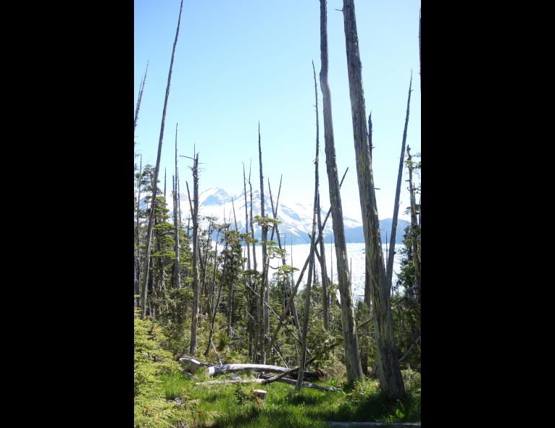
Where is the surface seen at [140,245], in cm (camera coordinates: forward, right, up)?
(2053, -679, -155)

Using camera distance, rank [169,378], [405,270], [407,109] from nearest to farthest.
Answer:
[169,378] < [407,109] < [405,270]

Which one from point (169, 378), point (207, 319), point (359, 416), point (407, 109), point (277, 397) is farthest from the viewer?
point (207, 319)

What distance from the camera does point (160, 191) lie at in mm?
18905

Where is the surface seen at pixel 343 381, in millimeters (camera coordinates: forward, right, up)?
(8292, 1331, -3361)

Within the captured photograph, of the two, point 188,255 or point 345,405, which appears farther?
point 188,255

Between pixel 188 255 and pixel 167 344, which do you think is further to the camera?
pixel 188 255

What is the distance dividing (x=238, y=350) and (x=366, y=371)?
949cm

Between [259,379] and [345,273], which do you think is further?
[259,379]

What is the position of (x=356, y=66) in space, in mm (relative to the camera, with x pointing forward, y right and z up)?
(6158, 1184, 2206)

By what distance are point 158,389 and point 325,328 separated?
7.06 metres

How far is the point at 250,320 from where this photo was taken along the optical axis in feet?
65.4

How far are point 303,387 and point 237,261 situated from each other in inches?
403

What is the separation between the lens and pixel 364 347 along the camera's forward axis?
10.8m

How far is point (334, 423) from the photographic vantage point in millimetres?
5049

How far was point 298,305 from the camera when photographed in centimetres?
2096

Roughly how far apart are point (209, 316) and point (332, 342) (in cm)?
899

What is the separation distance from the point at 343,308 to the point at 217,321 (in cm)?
1268

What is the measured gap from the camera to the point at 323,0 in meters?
7.30

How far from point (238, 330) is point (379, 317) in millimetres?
19039

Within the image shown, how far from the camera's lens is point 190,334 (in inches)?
616

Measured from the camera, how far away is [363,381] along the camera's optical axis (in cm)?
719

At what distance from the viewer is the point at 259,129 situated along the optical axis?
50.7 feet
